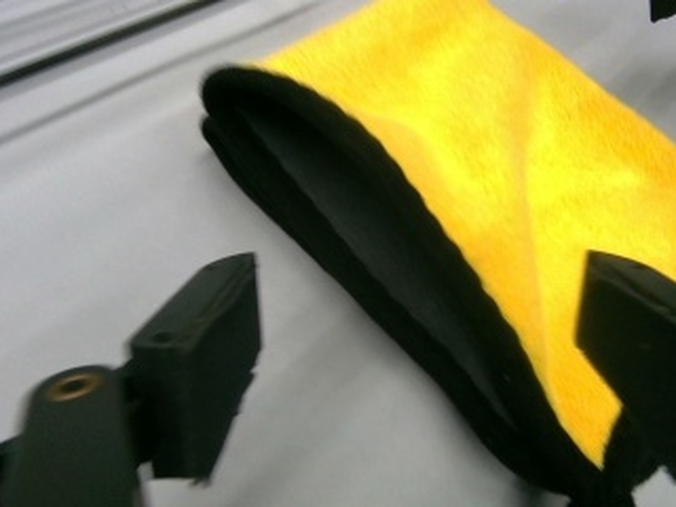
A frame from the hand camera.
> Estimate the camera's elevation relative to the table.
The lens's height over the table is 6.0 in.
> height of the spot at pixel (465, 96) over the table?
The spot at pixel (465, 96) is 0.8 in above the table.
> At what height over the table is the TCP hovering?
The fingertips are 2.0 in off the table.
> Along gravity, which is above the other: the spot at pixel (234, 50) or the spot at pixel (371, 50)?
The one that's higher is the spot at pixel (371, 50).
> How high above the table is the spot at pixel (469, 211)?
The spot at pixel (469, 211) is 0.7 in above the table.
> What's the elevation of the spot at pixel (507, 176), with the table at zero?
The spot at pixel (507, 176) is 0.7 in above the table.
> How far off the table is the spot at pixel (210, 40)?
Relative to the table, the height of the spot at pixel (210, 40) is 0.0 in.
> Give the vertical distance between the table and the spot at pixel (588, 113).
Measured up from the table, the spot at pixel (588, 113) is at 0.7 in.
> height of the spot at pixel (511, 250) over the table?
Relative to the table, the height of the spot at pixel (511, 250) is 0.6 in.
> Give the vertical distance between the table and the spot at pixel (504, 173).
The spot at pixel (504, 173) is 0.7 in above the table.
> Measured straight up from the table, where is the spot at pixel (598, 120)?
The spot at pixel (598, 120) is 0.7 in above the table.
